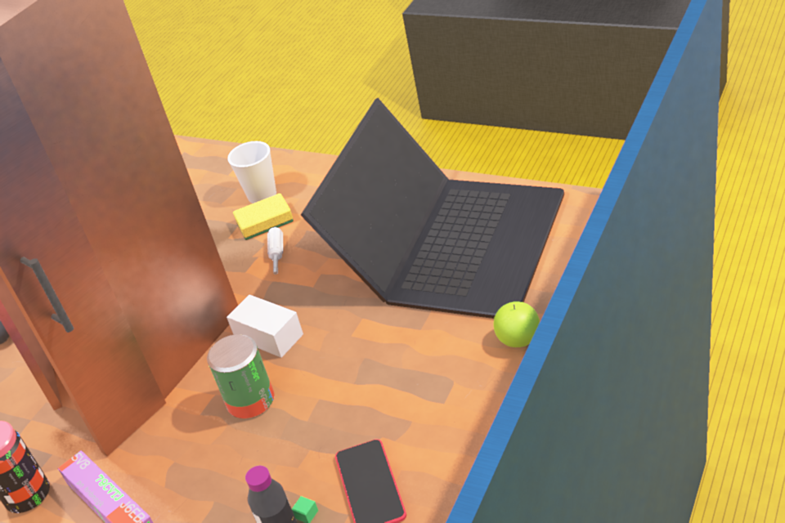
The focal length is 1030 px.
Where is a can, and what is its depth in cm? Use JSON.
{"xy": [240, 376], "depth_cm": 146.4}
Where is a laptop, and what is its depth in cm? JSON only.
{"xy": [428, 225], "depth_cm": 177.5}
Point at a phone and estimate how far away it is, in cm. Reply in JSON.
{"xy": [370, 484], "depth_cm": 138.4}
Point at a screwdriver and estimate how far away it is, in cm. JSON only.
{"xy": [275, 247], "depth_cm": 178.4}
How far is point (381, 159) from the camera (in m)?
1.751
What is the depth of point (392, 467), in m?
1.409
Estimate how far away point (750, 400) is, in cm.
226.7
